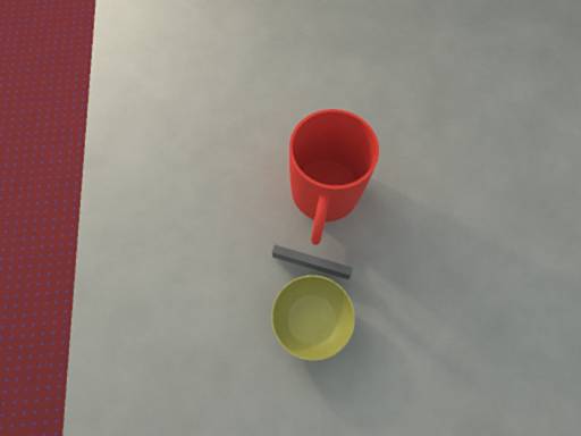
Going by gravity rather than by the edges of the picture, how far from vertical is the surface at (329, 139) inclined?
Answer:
2 degrees
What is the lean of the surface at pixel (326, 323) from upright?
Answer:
90 degrees
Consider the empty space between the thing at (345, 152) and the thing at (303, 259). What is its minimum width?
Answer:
15 mm
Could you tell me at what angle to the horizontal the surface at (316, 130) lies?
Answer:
89 degrees
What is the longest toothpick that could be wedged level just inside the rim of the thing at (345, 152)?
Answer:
79 mm
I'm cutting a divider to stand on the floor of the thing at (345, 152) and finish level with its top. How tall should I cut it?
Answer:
96 mm
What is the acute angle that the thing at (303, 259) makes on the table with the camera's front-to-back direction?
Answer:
74 degrees
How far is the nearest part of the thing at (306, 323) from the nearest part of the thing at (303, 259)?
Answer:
13 mm
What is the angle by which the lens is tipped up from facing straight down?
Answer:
20 degrees
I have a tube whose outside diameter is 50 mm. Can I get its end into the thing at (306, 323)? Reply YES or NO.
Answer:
YES
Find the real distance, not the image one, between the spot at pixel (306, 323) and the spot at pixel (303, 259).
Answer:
65 mm
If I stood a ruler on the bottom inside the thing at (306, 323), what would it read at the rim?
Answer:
24 mm
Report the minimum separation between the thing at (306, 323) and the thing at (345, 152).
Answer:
30 mm
